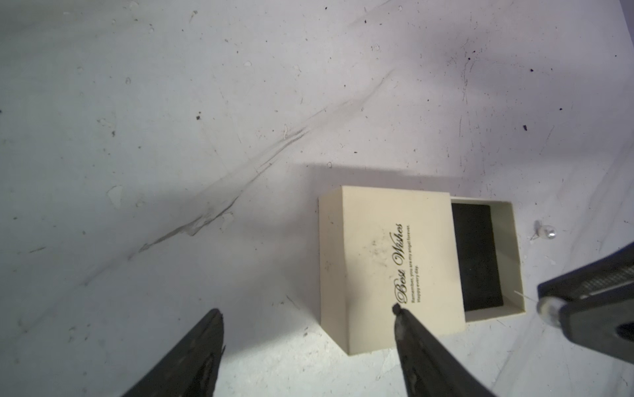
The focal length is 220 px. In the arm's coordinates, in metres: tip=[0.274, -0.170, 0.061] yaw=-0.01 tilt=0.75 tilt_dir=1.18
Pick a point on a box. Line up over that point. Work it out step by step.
Box: at (419, 250)
Going straight down, the gripper lands at: (288, 299)
Gap right in the picture ≈ 0.070 m
Gap up in the picture ≈ 0.028 m
Picture right, in the arm's axes = (cos(yaw), sin(yaw)) = (cos(-0.01), sin(-0.01)) = (1.000, -0.010)
Picture up, in the arm's axes = (-sin(yaw), cos(yaw)) = (0.010, 1.000)
Move = gap right × picture right + gap up × picture up = 0.070 × (1.000, -0.010) + 0.028 × (0.010, 1.000) = (0.070, 0.027) m
Goal = tip + move = (0.274, -0.170) + (0.070, 0.027) = (0.344, -0.143) m
Distance to move = √(0.070² + 0.027²) = 0.075 m
Lined up to begin with (within 0.02 m)? 0.075 ≥ 0.02, so no
